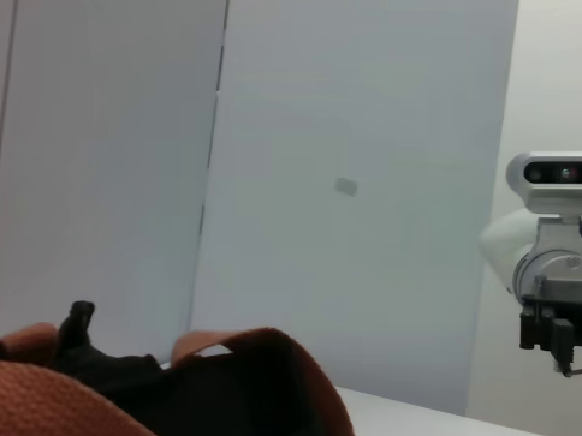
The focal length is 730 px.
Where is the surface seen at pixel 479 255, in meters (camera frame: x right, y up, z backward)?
(0.255, -0.051, -0.994)

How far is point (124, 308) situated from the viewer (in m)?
0.908

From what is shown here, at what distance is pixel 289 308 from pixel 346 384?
0.132 meters

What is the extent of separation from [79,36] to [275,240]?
409 millimetres

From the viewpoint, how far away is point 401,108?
39.43 inches

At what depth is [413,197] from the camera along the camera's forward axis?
1003 millimetres

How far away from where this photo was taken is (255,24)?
40.28 inches

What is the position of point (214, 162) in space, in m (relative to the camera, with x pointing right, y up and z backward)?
(-0.109, 0.079, -1.041)

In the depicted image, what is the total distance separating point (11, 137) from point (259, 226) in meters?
0.423

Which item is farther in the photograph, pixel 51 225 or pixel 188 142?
pixel 188 142

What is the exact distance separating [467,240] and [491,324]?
21.31 inches

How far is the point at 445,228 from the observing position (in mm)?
999

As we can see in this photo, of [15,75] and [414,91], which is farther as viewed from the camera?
[414,91]

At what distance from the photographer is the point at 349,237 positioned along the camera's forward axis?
101.7 centimetres

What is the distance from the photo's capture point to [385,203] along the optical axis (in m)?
1.008

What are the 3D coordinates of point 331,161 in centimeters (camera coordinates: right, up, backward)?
(5.6, 7.9, -101.8)

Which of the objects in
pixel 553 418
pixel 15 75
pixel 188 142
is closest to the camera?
pixel 15 75

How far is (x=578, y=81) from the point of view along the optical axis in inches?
63.86

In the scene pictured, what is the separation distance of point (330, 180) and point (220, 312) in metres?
0.244

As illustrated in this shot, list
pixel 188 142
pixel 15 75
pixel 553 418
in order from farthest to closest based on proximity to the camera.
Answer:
pixel 553 418 → pixel 188 142 → pixel 15 75

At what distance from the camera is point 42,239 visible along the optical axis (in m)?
0.746

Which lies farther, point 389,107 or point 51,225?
point 389,107

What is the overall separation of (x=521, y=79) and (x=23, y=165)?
4.090ft
